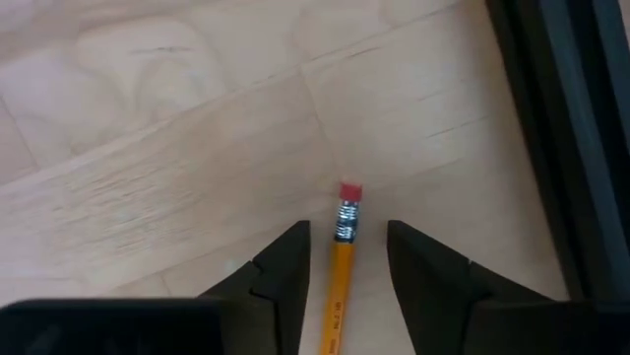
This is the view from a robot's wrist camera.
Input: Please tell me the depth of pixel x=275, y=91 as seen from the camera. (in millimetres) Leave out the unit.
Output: 103
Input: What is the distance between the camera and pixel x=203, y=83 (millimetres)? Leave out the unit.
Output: 102
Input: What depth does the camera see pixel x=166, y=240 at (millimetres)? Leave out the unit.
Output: 109
